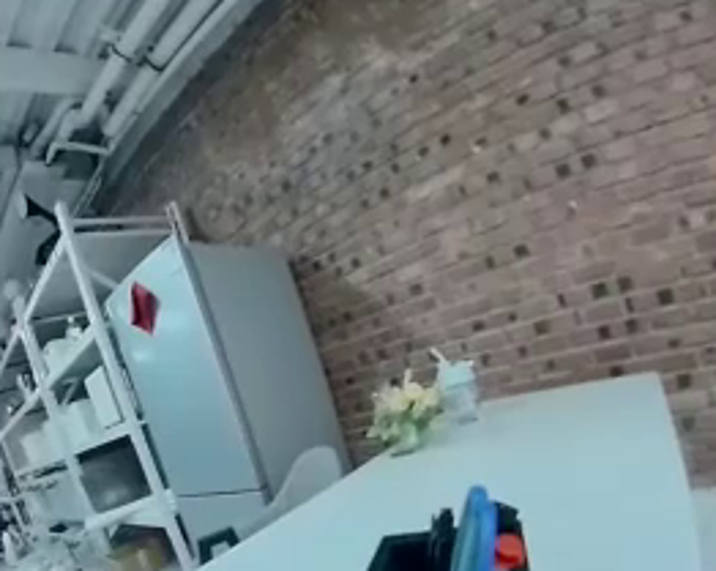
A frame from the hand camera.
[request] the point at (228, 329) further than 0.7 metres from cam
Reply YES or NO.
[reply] YES
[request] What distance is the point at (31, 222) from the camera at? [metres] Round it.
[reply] About 2.3 metres from the camera.
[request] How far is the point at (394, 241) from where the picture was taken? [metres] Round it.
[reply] Somewhere near 1.6 metres.
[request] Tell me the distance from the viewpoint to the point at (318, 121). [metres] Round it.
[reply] Looks like 1.7 metres.
